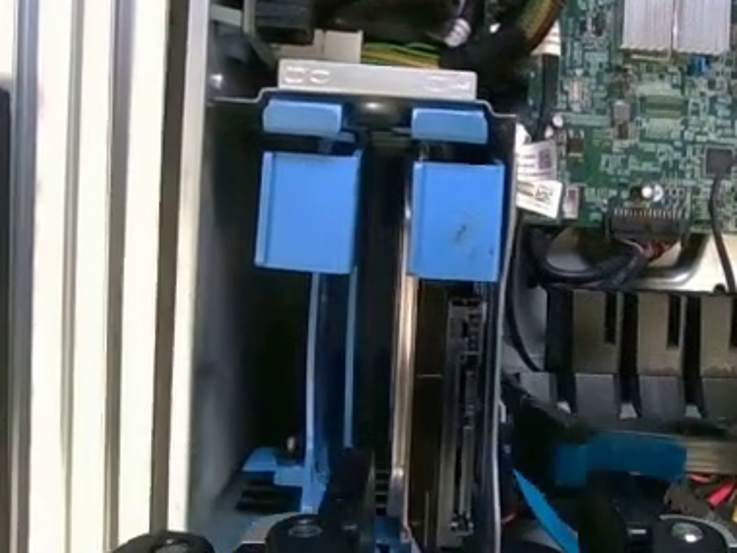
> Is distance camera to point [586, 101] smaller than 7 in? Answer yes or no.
No
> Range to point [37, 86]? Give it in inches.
13.1
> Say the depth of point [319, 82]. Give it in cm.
17.1
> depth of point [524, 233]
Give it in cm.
31.1
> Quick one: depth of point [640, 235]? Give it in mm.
304
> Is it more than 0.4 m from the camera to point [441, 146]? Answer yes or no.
No
